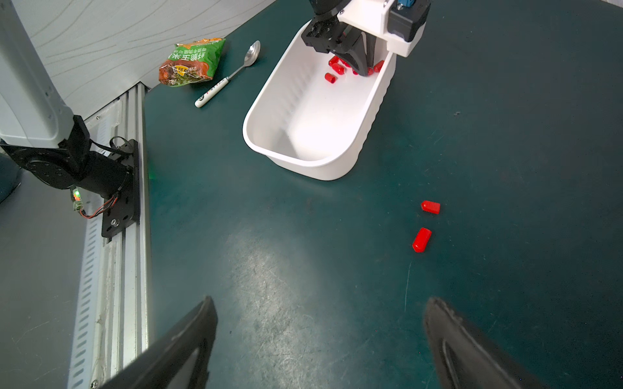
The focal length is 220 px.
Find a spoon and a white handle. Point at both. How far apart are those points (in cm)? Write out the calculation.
Spoon: at (251, 54), depth: about 48.2 cm
White handle: at (208, 95), depth: about 46.9 cm
Difference in the image plane: about 12.6 cm
Depth difference = 48.2 - 46.9 = 1.3 cm
Total distance = sqrt(difference in the image plane^2 + depth difference^2) = sqrt(12.6^2 + 1.3^2) = 12.7 cm
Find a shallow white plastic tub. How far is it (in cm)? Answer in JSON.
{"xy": [310, 118], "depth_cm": 36.7}
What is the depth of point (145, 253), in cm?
35.2
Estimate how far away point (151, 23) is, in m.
0.52
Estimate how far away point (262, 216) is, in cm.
31.8
